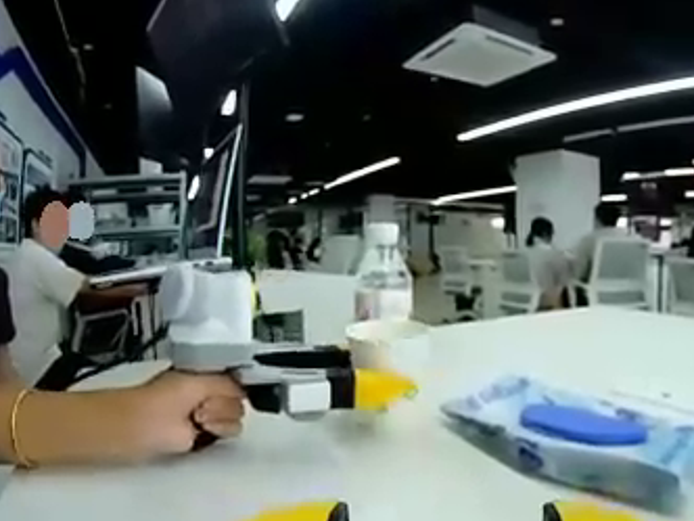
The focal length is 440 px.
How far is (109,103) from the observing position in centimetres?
403.5

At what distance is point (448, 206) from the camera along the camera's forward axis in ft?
17.111

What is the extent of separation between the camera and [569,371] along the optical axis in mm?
514

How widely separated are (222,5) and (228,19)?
3.9 cm

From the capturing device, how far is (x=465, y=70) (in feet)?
11.392

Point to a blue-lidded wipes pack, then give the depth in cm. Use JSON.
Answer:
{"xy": [575, 434], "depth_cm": 27.5}

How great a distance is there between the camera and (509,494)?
0.246 metres

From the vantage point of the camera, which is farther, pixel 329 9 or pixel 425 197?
pixel 425 197

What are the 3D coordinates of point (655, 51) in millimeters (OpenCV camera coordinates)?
(2486, -1911, 2839)

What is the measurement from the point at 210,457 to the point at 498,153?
17.435 feet

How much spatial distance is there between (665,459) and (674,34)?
12.568ft

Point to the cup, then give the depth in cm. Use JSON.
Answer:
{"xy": [394, 346], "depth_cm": 37.8}

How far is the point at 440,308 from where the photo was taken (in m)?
4.566

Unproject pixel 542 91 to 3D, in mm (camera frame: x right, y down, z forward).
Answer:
(1908, -1797, 4032)

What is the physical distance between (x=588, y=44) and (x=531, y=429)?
12.568 feet

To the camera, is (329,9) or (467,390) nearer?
(467,390)

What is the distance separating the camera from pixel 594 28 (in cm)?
278.7

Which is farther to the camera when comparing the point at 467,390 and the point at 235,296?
the point at 467,390

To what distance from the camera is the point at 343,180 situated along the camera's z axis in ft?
17.723

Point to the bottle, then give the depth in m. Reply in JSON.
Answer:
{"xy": [381, 277], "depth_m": 0.446}
